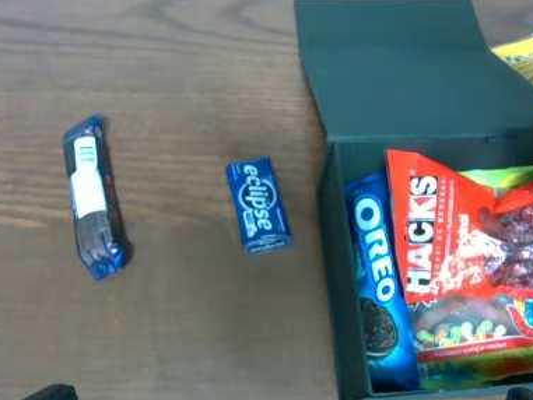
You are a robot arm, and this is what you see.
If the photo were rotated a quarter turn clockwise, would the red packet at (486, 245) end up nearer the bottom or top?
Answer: bottom
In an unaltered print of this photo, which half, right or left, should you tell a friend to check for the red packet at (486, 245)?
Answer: right
